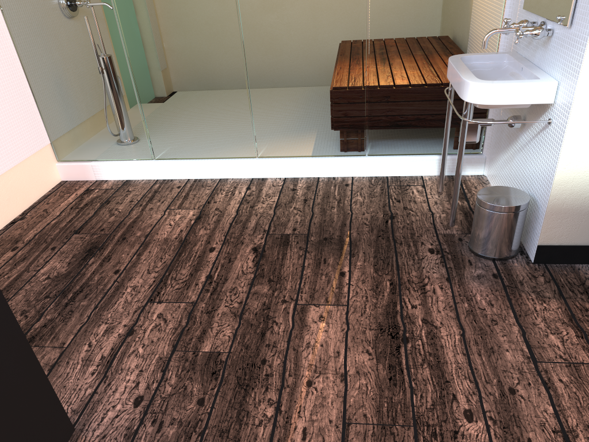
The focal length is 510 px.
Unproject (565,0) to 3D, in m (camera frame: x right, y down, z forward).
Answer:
(1.00, -0.89, 1.88)

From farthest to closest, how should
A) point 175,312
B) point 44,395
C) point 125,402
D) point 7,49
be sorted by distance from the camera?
1. point 7,49
2. point 175,312
3. point 125,402
4. point 44,395

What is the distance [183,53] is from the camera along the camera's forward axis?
9.59ft

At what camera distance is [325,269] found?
2308 mm

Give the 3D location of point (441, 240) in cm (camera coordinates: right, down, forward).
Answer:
(71, -1, 247)

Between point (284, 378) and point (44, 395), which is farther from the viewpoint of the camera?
point (284, 378)

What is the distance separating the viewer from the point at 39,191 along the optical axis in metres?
3.21

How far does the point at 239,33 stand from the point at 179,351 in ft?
5.99

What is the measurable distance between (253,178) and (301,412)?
1.93m

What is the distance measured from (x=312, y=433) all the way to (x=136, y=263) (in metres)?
1.30

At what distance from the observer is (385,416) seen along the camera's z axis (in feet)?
5.24

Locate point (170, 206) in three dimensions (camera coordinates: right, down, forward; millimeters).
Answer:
(-726, -202, 2986)

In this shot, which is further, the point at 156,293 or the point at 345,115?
the point at 345,115

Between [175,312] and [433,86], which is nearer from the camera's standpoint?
[175,312]

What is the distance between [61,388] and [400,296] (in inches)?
52.1

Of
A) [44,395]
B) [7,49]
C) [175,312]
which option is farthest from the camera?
[7,49]

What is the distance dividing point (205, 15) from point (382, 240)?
61.9 inches

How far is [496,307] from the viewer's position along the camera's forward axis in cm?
201

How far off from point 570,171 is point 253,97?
69.8 inches

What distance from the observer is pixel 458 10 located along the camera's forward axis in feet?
8.71

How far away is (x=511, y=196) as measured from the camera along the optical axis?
7.21 feet

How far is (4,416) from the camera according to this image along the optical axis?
130cm

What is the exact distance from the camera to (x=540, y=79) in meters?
2.01
